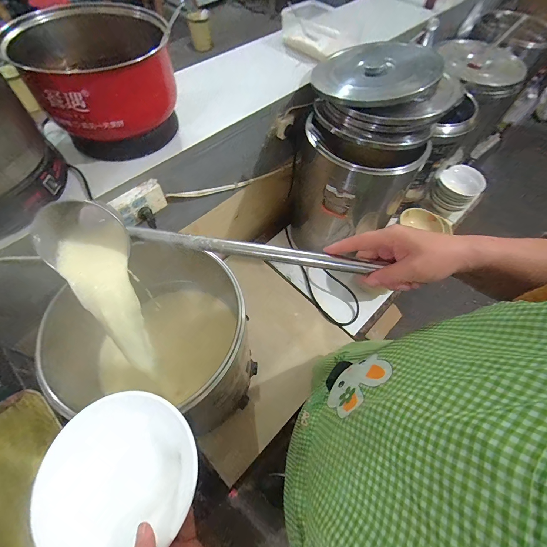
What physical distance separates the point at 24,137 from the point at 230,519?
133.8 cm

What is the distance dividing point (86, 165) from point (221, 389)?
67.7 centimetres

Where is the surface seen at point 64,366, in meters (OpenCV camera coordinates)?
(-0.400, 0.177, 0.539)

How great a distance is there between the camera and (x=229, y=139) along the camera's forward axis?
85.0 cm

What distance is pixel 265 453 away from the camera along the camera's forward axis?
970mm

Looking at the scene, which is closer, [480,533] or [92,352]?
[480,533]

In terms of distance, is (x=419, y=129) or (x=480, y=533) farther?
(x=419, y=129)

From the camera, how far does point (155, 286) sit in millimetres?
739

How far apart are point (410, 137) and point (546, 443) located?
2.820 feet

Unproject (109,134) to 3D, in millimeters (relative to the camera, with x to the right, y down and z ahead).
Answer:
(-358, -303, 617)

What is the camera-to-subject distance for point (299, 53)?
0.987m

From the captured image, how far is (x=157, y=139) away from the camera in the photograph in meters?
0.686

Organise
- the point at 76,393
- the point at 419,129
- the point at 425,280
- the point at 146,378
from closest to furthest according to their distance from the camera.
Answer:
the point at 425,280
the point at 76,393
the point at 146,378
the point at 419,129

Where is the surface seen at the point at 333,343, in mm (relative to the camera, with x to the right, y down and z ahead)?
(223, 260, 1048)

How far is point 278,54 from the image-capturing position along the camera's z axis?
989mm

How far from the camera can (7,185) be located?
518 millimetres

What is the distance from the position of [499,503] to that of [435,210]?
58.68 inches

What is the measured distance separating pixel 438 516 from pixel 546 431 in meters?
0.079

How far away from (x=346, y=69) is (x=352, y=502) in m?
0.995

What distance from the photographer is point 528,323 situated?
227 mm

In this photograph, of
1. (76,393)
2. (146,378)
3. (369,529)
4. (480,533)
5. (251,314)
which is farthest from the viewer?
(251,314)

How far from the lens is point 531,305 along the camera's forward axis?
0.239 m

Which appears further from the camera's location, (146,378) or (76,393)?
(146,378)
